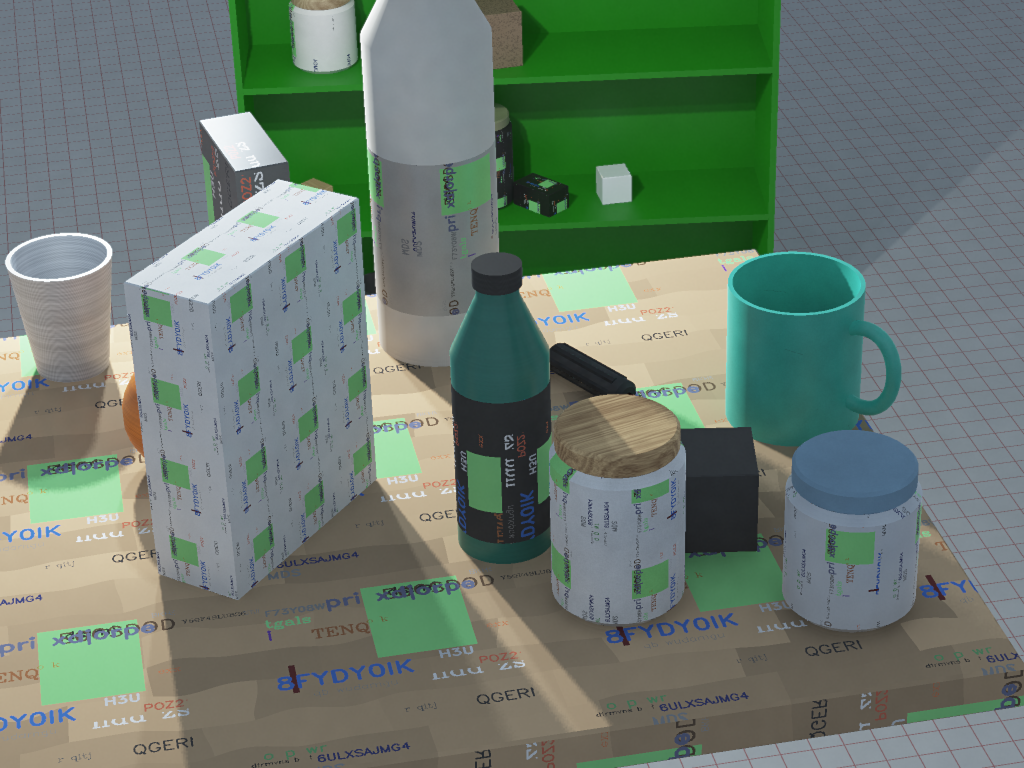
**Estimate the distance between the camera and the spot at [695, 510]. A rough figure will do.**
About 5 ft from the camera.

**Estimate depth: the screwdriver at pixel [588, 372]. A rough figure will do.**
About 5 ft.

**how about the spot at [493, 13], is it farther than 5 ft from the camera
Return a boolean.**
True

